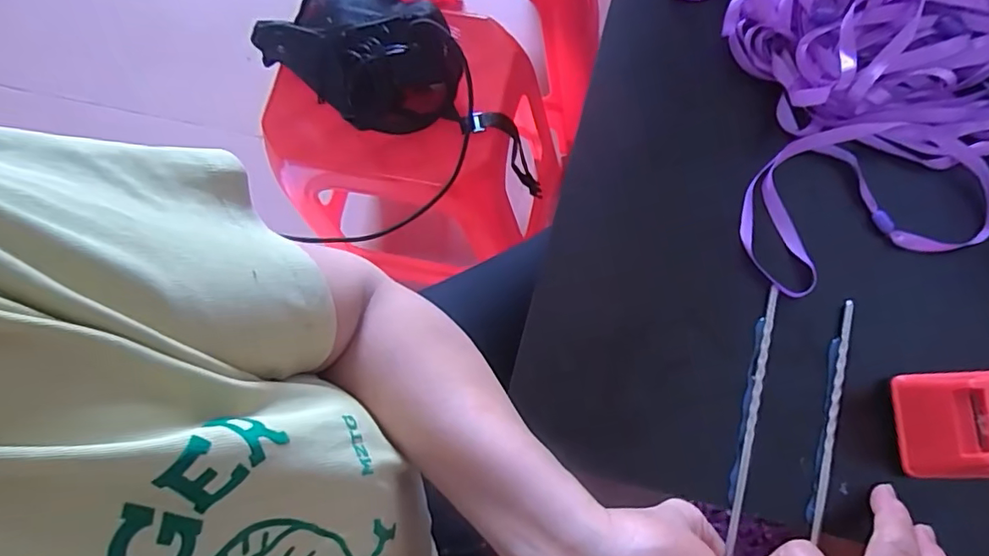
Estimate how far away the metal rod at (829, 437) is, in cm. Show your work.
Edge pixels: (846, 299), (814, 544)
True size ≈ 15.3 cm
Size in the image = √((846 - 814)² + (544 - 299)²) = 247 px
Focal length ≈ 550 px
Distance = focal length · true size / size in the image = 550 · 15.3 / 247 = 34.1 cm
